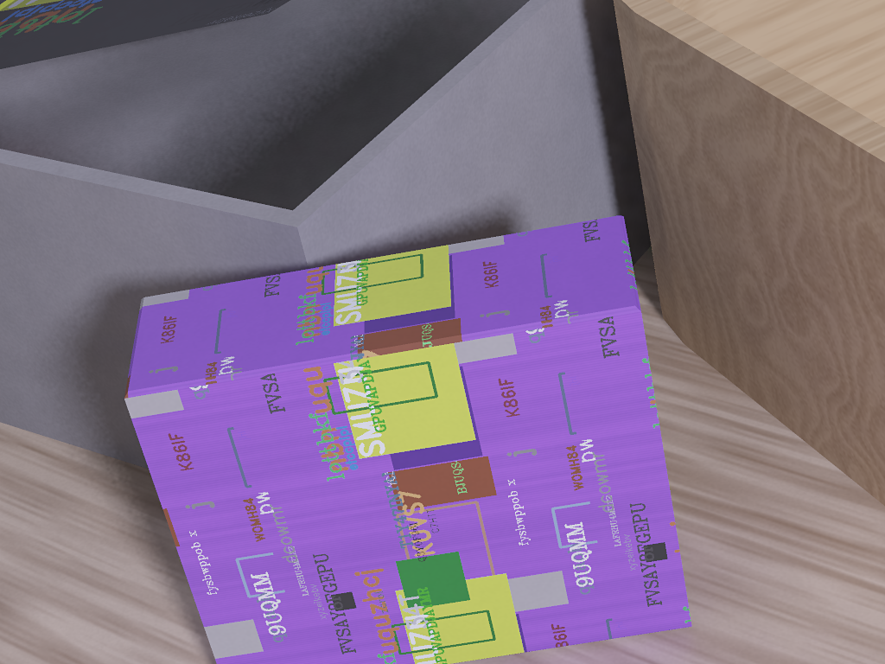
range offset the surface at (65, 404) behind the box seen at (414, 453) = 0.098 meters
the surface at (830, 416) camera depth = 0.390 meters
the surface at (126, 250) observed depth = 0.395 meters
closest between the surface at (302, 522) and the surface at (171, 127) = The surface at (302, 522)
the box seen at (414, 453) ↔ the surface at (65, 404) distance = 0.125 meters
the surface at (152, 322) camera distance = 0.351 meters
